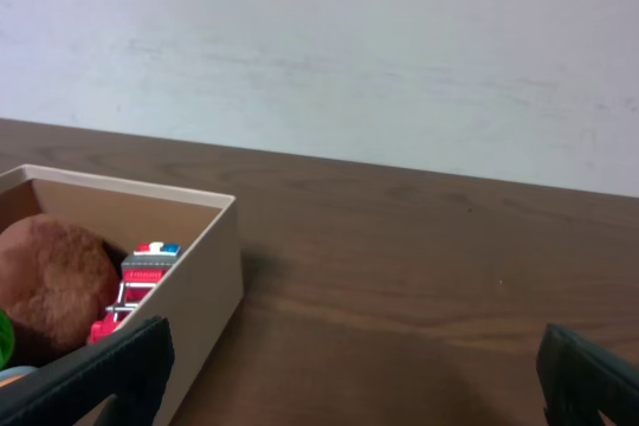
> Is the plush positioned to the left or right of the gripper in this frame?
Left, judging by the image.
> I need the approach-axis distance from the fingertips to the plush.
I'd say 133 mm.
